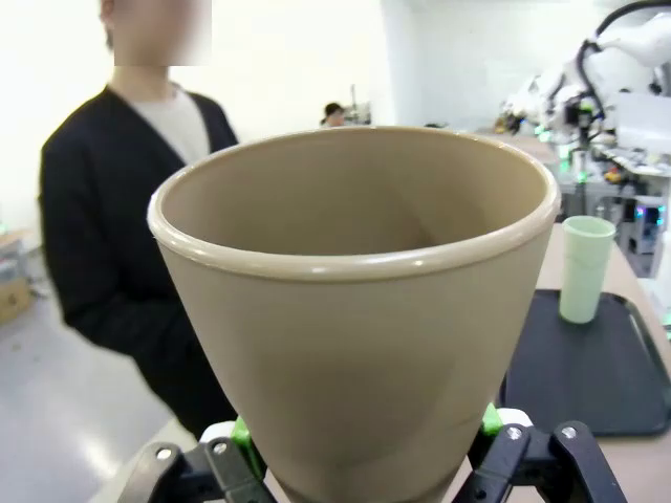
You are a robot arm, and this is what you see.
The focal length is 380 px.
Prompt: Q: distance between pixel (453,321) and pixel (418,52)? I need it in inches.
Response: approx. 203.4 inches

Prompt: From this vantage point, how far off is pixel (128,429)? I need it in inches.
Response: approx. 58.1 inches

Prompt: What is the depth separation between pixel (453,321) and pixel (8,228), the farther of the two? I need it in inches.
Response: approx. 106.4 inches

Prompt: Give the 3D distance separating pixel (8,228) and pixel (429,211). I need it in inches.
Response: approx. 164.2 inches

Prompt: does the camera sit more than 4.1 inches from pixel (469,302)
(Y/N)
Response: N

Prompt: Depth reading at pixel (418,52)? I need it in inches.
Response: approx. 171.9 inches

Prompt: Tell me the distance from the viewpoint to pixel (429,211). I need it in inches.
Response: approx. 4.6 inches

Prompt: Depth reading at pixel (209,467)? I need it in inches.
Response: approx. 3.3 inches

